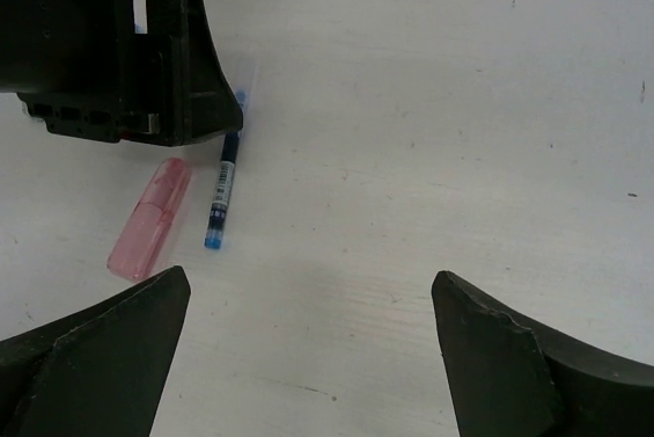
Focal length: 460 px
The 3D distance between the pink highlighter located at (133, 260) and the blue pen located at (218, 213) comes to 60mm.
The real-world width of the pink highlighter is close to 25mm.
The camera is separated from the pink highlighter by 282mm.
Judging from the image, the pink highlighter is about 85mm long.
